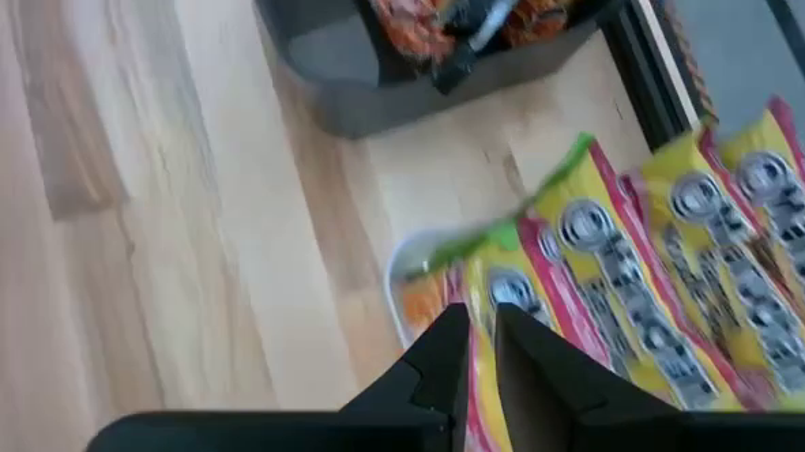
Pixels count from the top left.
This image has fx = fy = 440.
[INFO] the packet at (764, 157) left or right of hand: right
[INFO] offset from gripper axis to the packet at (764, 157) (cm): right: 12.7, up: 2.7
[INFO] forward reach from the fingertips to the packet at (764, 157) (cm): 9.2
